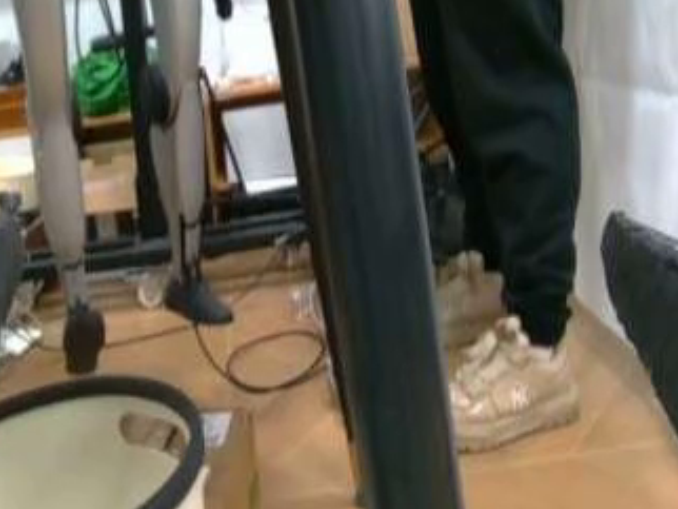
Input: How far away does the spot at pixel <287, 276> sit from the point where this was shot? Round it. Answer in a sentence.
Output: In this image, the depth of the spot at pixel <287, 276> is roughly 2.05 metres.
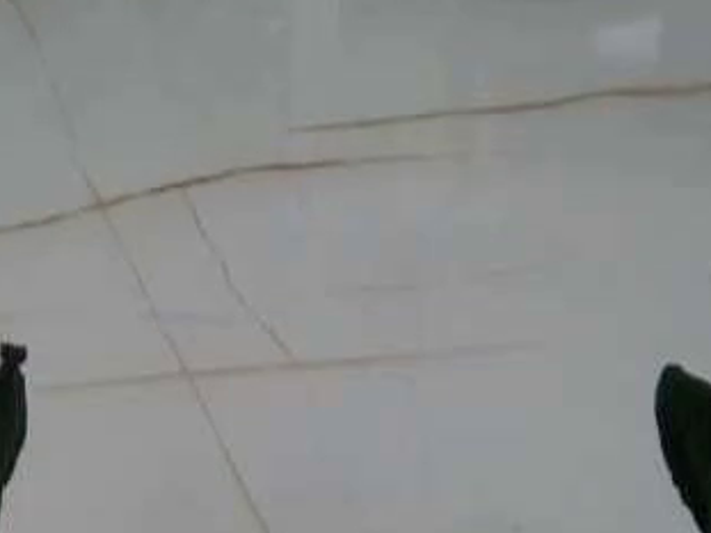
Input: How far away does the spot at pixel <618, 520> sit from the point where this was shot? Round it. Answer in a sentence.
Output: In this image, the depth of the spot at pixel <618, 520> is roughly 0.28 metres.
